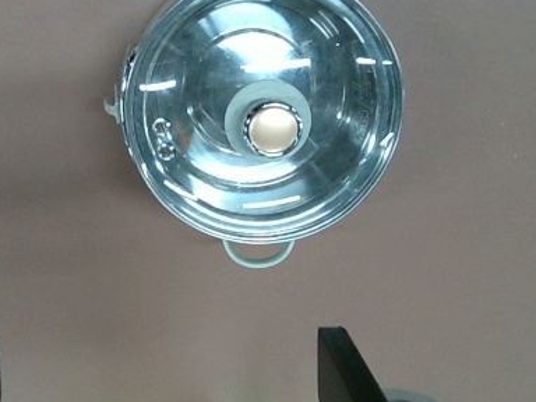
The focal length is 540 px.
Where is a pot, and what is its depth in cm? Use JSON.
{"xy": [257, 103], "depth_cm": 41.4}
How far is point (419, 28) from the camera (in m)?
0.576
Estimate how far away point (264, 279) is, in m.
0.650
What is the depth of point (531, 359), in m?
0.683
